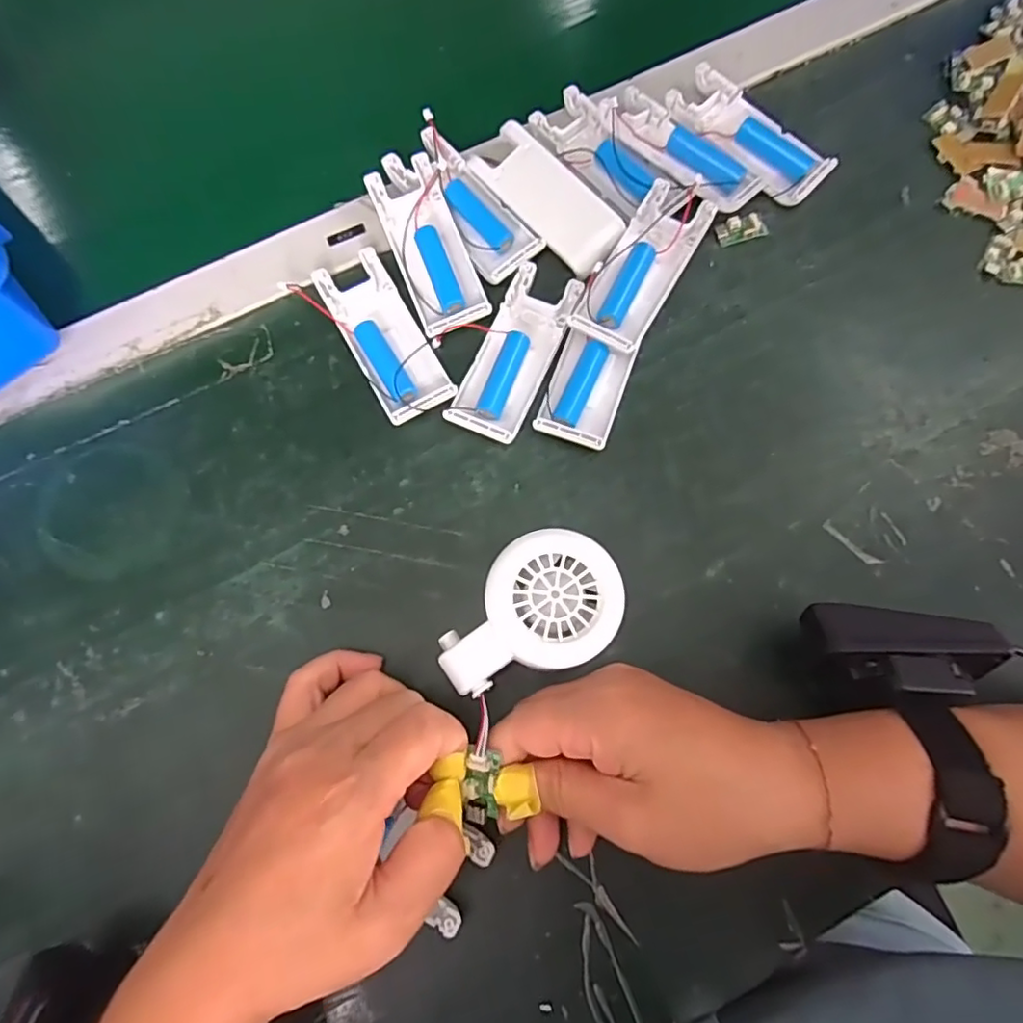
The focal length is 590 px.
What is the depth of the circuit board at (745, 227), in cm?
35.6
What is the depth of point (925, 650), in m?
0.235
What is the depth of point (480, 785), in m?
0.246
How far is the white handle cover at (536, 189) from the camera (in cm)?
34.4
